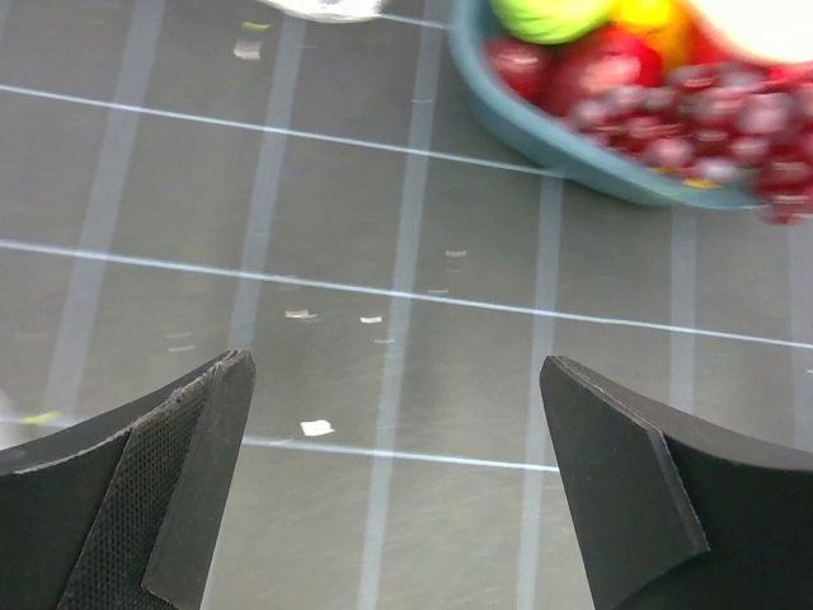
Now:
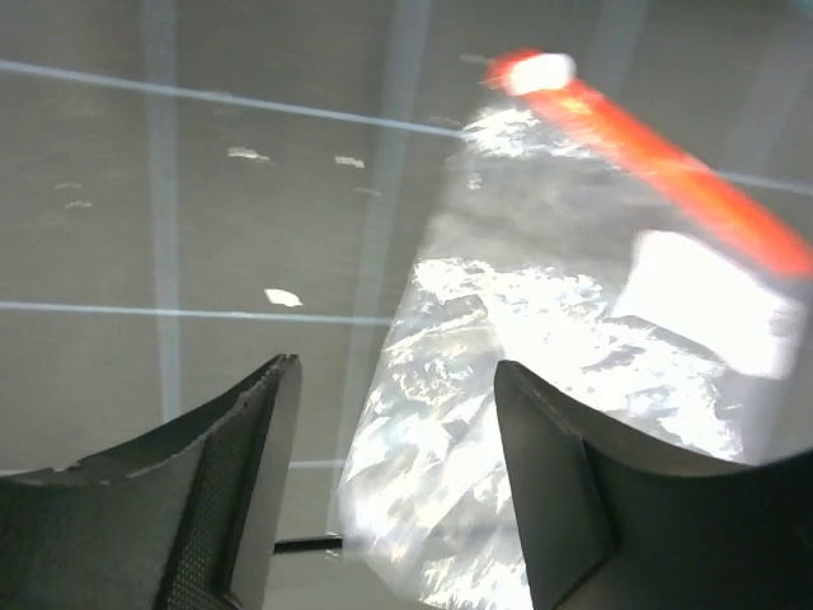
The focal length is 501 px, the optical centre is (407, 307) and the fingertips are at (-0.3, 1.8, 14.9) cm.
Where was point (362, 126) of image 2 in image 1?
[381, 295]
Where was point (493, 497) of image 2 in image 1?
out of view
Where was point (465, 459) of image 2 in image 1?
out of view
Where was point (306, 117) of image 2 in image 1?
[342, 291]
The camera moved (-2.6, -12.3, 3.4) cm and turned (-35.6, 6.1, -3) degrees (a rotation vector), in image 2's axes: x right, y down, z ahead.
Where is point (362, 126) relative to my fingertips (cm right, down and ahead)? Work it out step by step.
In image 1: (381, 295)
Lens distortion: small
Without the rotation = (381, 295) rotated by (35.6, -6.1, 3) degrees = (322, -77)
Shift in y = -77 − 126 = -203 px
Pixels from centre = -77 − 307 = -384 px
Depth = (focal length × move down − pixels from centre × move ahead) / shift = (501 × (-12.3) − (-384) × 3.4) / (-203) = (-6162.3 − (-1305.6)) / (-203) = -4856.7 / (-203) = 23.9 cm
Right of the camera = (x − centre x) × depth / focal length = (362 − 407) × 23.9 / 501 = -2.1 cm
Down from the camera = (y − centre y) × depth / focal length = (126 − 307) × 23.9 / 501 = -8.6 cm
Offset = (right, down, depth) − fingertips = (-2.1, -8.6, 23.9) − (-0.3, 1.8, 14.9) = (-1.8, -10.4, 9.0) cm
Between the fingers? no
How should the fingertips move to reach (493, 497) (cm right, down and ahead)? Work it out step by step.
In image 1: out of view, so can't triangulate
Estimated depth ≈ 34.3 cm
Right of the camera = (x − centre x) × depth / focal length = (493 − 407) × 34.3 / 501 = 5.9 cm
Down from the camera = (y − centre y) × depth / focal length = (497 − 307) × 34.3 / 501 = 13.0 cm
Offset = (right, down, depth) − fingertips = (5.9, 13.0, 34.3) − (-0.3, 1.8, 14.9) = (6.2, 11.2, 19.4) cm
Between the fingers? no
